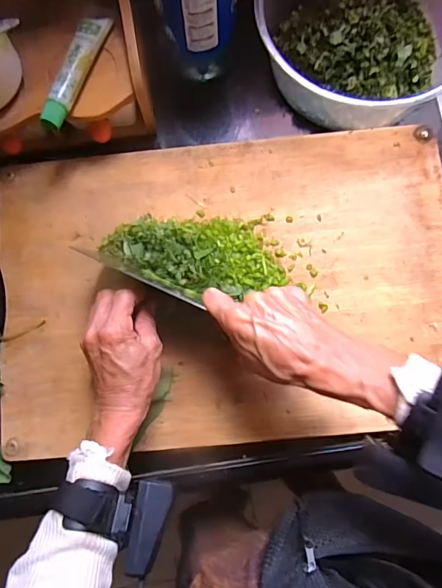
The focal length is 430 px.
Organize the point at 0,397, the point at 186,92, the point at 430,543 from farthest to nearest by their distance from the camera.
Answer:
the point at 186,92 > the point at 0,397 > the point at 430,543

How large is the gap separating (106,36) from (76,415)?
395 millimetres

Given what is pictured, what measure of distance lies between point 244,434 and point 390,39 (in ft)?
1.49

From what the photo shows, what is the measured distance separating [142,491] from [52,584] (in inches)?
3.40

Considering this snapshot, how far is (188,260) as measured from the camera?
444 millimetres

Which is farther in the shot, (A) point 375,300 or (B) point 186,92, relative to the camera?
(B) point 186,92

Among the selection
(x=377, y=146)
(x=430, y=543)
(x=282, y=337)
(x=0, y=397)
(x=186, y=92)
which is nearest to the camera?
(x=282, y=337)

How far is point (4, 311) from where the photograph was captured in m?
0.47

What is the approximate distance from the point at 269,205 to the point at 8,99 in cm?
29.0

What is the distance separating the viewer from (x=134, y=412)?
0.37m

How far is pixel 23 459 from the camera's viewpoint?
0.44m

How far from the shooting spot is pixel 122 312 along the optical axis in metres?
0.38

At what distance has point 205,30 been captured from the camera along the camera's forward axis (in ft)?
1.50

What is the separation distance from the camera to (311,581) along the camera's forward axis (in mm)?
318

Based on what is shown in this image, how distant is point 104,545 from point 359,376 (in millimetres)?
232

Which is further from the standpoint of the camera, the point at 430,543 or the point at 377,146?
the point at 377,146

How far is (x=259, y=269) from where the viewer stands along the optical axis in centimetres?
45.4

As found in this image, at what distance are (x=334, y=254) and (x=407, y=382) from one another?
216 millimetres

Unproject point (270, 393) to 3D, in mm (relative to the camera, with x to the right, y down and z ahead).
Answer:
(52, 104, 449)

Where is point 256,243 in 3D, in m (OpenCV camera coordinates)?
(0.039, -0.054, 0.469)

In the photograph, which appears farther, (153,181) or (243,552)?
(153,181)

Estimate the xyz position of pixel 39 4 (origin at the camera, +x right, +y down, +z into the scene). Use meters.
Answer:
(-0.195, -0.311, 0.467)

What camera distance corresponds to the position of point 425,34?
51.9 centimetres
